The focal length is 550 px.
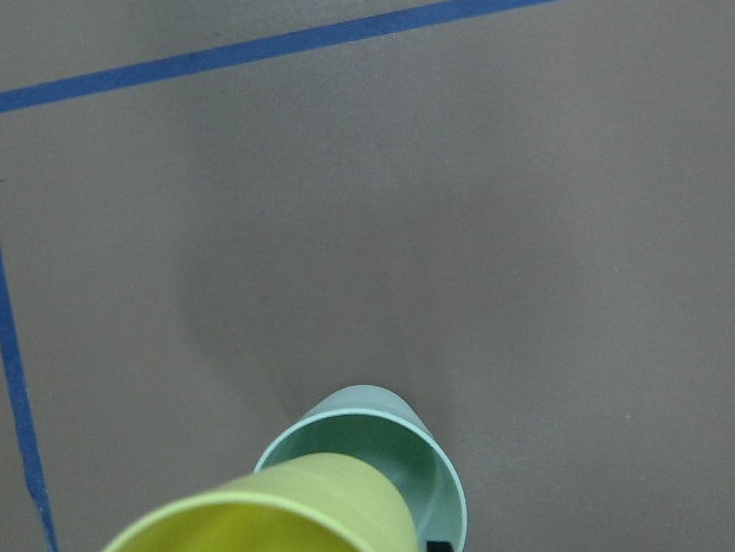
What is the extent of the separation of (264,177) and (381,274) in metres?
0.076

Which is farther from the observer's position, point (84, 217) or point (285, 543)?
point (84, 217)

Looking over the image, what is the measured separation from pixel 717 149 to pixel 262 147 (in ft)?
0.745

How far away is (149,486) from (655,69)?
0.329 metres

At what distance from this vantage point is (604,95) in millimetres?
270

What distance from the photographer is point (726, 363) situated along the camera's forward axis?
10.68 inches

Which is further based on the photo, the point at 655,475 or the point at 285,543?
the point at 655,475

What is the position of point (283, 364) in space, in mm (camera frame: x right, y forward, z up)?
(-42, 276, -45)

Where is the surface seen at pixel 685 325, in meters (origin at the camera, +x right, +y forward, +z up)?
(0.159, 0.271, -0.025)

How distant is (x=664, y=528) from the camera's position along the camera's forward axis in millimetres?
274

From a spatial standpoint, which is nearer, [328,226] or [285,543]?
[285,543]

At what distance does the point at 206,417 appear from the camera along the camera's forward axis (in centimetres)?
27.7

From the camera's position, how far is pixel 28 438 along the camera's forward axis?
0.280m

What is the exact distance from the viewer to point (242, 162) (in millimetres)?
274

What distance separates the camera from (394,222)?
274mm

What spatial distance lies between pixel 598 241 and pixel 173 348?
0.723ft

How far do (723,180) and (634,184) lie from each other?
0.044 metres

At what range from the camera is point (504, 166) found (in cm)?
27.2

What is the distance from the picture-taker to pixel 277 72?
0.273m

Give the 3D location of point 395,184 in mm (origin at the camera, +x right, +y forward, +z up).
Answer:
(14, 273, 46)

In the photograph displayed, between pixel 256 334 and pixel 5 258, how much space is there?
5.26 inches
